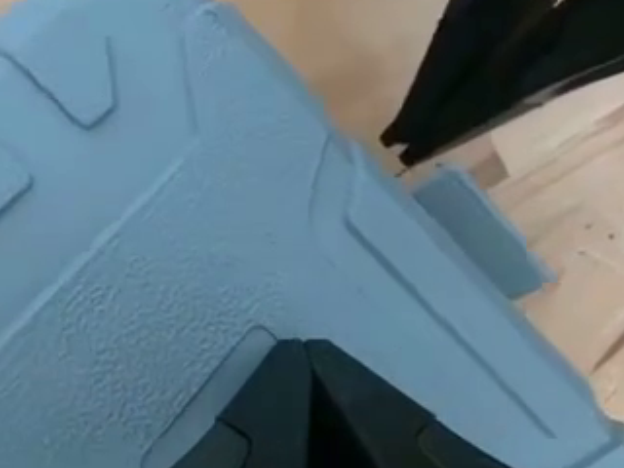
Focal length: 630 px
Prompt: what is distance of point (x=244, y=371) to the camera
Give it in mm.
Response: 103 mm

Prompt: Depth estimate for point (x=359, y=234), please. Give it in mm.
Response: 112 mm

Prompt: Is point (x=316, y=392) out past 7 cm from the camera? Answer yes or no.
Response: yes

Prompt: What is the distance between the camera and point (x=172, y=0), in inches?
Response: 4 in

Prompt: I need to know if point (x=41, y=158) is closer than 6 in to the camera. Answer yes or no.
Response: yes

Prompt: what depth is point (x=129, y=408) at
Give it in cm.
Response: 10 cm

